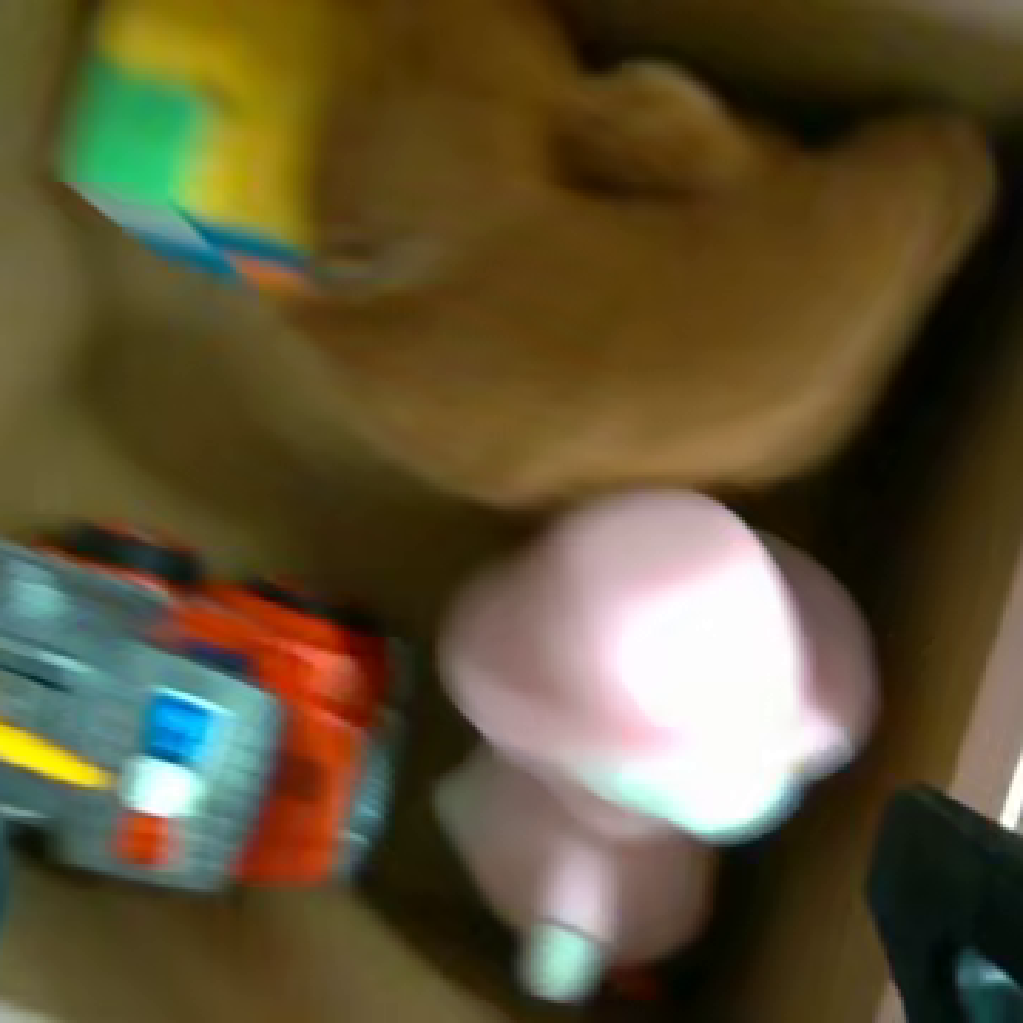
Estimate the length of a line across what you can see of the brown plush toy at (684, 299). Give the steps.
Physical size ≈ 10.5 cm
Endpoints: (317, 197), (899, 360)
Size in pixels = √((899 − 317)² + (360 − 197)²) = 604 px
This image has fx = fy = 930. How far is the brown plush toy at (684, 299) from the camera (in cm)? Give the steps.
Distance from the camera = focal length × physical size / size in pixels = 930 × 10.5 / 604 = 16.2 cm
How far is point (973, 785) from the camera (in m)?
0.13
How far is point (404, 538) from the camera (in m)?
0.23
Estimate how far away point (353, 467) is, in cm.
22.7
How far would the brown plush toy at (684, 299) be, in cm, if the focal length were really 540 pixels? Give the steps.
Distance from the camera = focal length × physical size / size in pixels = 540 × 10.5 / 604 = 9.4 cm
